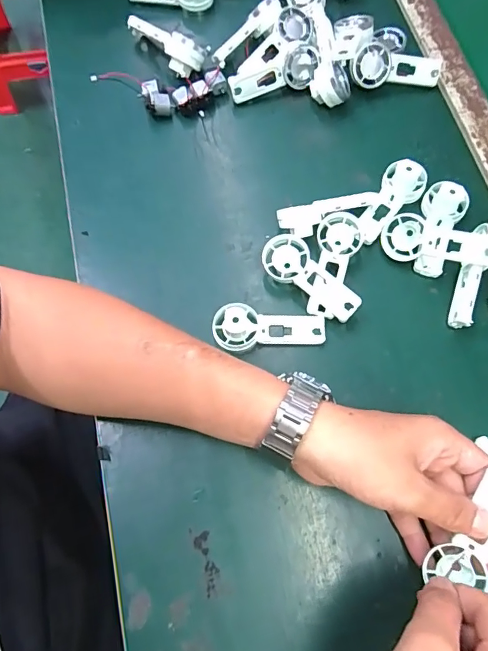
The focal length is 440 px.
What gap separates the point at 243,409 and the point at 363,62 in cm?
37.9

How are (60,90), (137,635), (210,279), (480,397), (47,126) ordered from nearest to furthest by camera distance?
(137,635), (480,397), (210,279), (60,90), (47,126)

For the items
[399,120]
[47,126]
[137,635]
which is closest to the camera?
[137,635]

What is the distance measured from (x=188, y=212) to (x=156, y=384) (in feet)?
0.635

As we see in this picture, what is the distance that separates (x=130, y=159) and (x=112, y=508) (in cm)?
32.1

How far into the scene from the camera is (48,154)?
54.70 inches

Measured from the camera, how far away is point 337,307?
0.362 meters

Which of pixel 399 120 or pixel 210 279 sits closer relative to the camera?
pixel 210 279

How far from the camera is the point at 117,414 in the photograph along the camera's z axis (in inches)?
13.01

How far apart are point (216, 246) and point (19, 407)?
32.2 cm

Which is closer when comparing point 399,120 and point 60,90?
point 399,120

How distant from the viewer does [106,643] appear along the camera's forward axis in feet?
1.241

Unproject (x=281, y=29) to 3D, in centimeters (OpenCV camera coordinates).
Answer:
(4.1, -30.4, 46.6)

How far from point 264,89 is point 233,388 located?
340 millimetres

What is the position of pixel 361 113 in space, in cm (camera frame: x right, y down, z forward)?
(12.3, -21.9, 45.8)

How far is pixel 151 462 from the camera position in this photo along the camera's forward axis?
34.6cm

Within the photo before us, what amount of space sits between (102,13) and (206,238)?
31.9 cm

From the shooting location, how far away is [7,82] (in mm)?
1345

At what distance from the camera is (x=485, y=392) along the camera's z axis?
350 millimetres

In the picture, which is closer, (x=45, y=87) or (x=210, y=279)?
(x=210, y=279)

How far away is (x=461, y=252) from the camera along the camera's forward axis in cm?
36.0

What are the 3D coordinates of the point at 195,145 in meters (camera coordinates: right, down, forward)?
(-0.046, -0.180, 0.454)

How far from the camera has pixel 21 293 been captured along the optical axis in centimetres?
31.8
